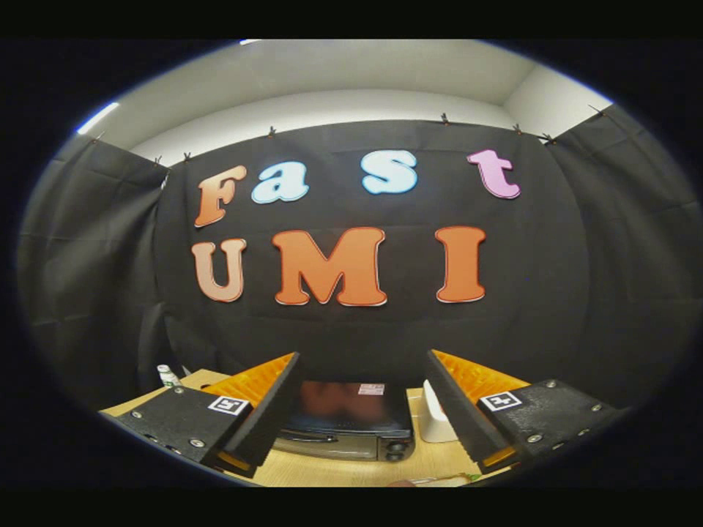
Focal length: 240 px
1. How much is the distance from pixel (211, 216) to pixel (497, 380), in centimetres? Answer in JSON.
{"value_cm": 100.6}
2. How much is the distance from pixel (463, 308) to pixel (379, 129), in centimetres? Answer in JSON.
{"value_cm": 75.9}
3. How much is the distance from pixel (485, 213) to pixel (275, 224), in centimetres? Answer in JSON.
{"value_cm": 69.3}
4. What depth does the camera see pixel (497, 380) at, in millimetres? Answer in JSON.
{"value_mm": 84}
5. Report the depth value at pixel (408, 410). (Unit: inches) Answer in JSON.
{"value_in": 14.3}
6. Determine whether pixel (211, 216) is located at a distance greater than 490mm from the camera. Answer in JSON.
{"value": true}
